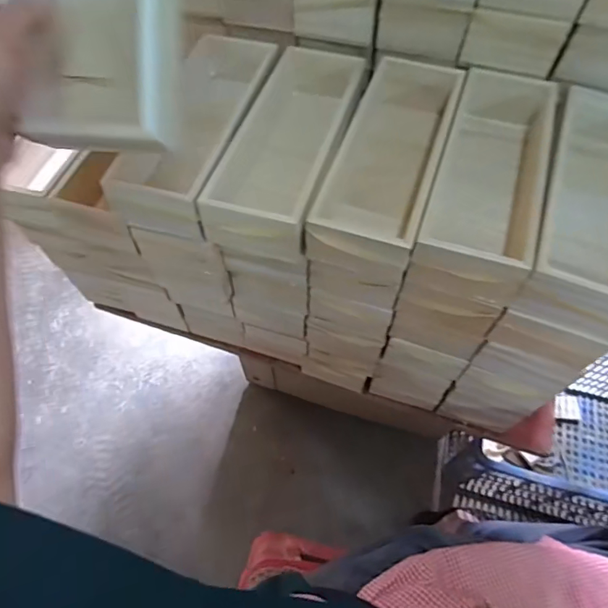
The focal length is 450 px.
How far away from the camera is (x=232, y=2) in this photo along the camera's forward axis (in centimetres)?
58.0

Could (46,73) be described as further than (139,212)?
No

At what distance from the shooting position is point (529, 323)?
0.45 meters

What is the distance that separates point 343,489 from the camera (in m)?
1.09

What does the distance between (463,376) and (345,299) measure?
0.632ft

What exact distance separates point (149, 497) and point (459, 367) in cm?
82.8

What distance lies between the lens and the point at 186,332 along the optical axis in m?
0.78

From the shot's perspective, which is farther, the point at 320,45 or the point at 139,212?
the point at 320,45

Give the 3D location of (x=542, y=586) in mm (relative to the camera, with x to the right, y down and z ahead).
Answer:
(234, 277, 451)

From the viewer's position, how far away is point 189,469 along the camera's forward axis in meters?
1.10

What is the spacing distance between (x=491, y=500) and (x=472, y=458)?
262 mm

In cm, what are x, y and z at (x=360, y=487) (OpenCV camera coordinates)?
(13.5, 44.1, 108.6)

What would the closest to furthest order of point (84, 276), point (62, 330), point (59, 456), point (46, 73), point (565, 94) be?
1. point (46, 73)
2. point (565, 94)
3. point (84, 276)
4. point (59, 456)
5. point (62, 330)

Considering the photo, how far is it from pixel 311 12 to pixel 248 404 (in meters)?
0.90

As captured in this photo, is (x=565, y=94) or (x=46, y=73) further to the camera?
(x=565, y=94)

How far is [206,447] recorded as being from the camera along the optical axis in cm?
114.0

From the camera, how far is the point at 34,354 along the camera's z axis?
1.26m

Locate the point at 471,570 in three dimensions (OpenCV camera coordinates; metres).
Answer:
(0.160, 0.256, 0.439)

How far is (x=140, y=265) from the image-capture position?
1.897ft

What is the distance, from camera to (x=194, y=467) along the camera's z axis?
1.11 m

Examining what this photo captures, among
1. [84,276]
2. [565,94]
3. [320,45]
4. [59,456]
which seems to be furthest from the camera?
[59,456]

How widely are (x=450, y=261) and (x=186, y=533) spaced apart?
867 millimetres

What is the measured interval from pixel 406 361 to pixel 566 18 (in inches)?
16.48
